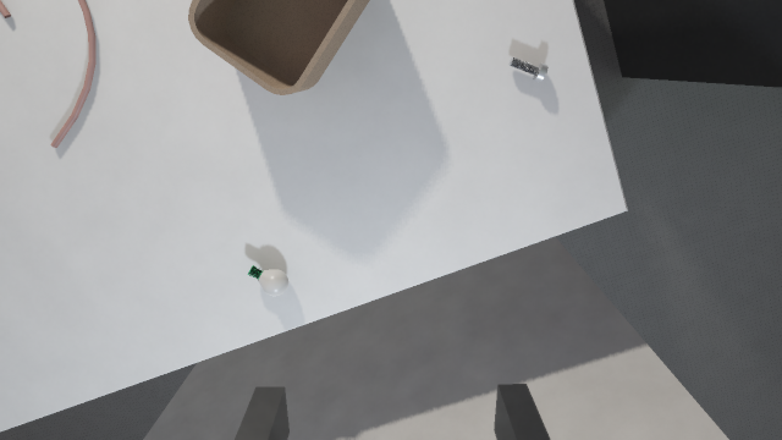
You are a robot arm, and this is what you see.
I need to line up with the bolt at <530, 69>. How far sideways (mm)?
121 mm right
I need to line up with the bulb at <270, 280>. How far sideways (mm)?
117 mm left
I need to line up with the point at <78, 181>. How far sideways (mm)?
304 mm left
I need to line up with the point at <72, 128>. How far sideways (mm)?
298 mm left
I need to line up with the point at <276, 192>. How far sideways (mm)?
109 mm left
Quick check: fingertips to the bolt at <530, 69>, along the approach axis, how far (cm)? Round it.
29 cm
